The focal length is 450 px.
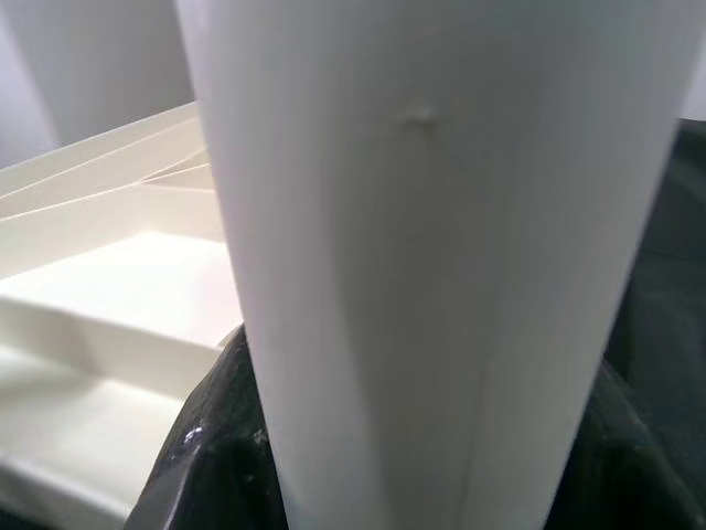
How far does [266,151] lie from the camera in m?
0.054

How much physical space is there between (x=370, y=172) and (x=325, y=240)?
0.034 feet

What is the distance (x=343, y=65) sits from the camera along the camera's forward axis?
0.155ft

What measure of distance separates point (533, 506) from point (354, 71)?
0.060 m

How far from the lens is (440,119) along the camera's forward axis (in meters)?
0.048

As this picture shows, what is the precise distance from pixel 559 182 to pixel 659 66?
0.69 inches

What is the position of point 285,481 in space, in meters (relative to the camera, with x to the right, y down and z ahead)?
(-0.010, 0.031, 0.063)

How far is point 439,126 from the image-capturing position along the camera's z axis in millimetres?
49

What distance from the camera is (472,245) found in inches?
2.13

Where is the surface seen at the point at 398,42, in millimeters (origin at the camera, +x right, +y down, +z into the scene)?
(5, -22, 46)

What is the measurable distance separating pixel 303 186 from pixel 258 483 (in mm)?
40

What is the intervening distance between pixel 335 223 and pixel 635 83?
0.037 metres

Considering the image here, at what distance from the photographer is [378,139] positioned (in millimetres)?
50

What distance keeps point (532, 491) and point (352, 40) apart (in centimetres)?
6.1

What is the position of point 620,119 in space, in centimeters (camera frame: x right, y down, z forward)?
(3.0, -1.6, 5.0)

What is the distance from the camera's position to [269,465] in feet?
0.196

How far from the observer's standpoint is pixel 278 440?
2.43 inches

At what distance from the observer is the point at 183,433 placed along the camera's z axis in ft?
0.198
